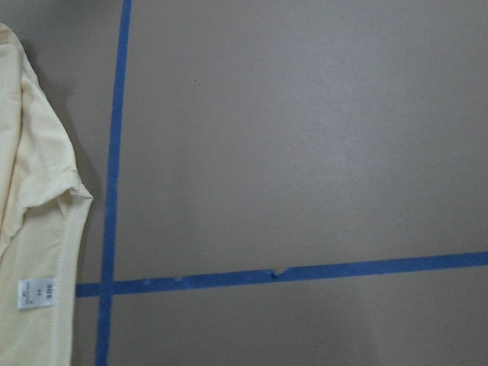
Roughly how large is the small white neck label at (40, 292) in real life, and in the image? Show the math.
Physical size ≈ 3.0 cm
Endpoints: (18, 294), (56, 292)
Apparent size = √((56 − 18)² + (294 − 292)²) = 38 px
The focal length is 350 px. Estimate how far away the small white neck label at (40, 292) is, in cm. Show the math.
Distance from the camera = focal length × physical size / apparent size = 350 × 3.0 / 38 = 27.6 cm
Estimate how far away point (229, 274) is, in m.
0.263
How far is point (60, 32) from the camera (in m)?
0.376
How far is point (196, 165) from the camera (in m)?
0.301
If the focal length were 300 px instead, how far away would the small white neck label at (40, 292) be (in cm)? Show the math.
Distance from the camera = focal length × physical size / apparent size = 300 × 3.0 / 38 = 23.7 cm
